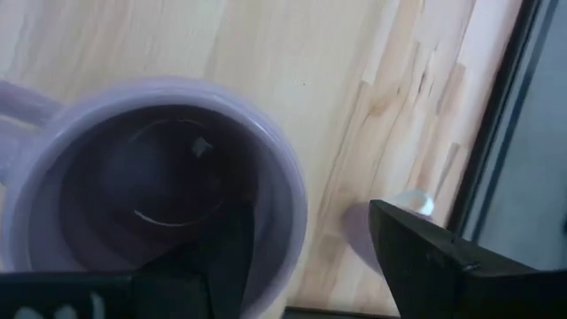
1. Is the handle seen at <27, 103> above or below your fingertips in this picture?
above
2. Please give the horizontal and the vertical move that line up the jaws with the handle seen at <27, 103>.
left by 14.4 cm, up by 3.2 cm
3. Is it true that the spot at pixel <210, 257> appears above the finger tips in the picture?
no
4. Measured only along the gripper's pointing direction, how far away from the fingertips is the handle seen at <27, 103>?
5.2 cm
